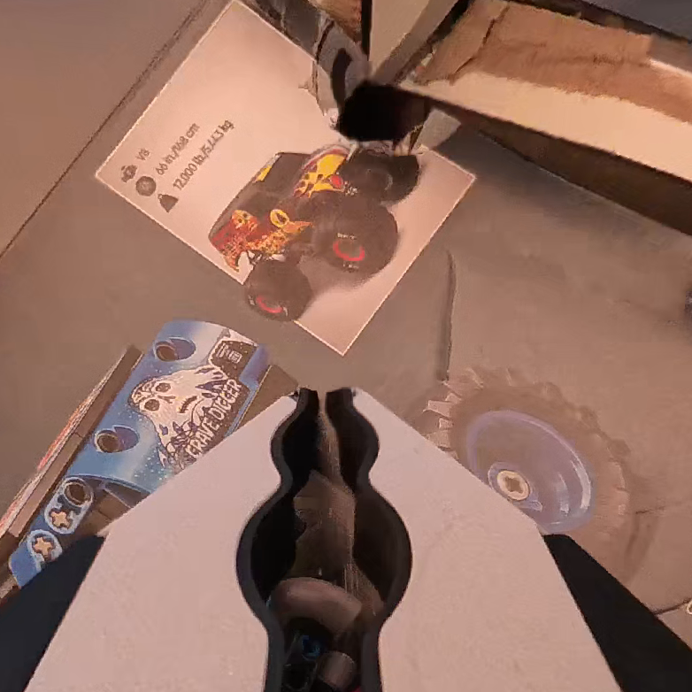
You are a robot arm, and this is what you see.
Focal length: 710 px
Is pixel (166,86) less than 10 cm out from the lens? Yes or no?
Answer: No
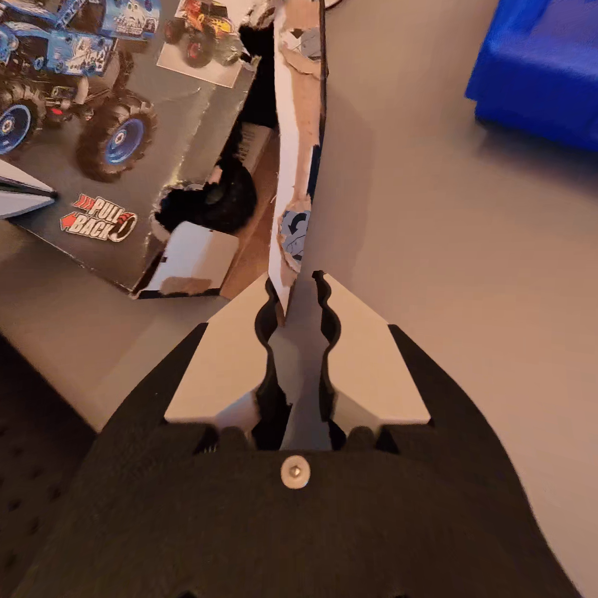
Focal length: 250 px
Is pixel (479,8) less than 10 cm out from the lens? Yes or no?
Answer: No
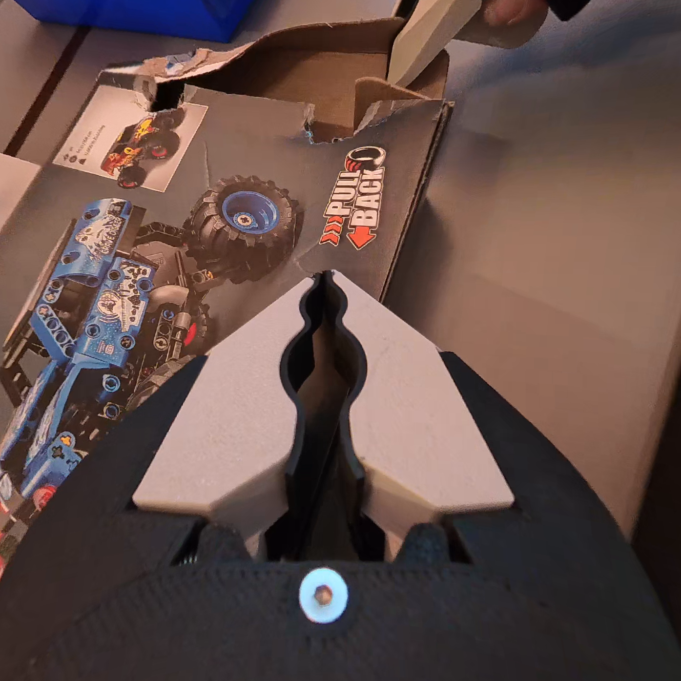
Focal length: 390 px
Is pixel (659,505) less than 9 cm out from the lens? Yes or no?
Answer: No
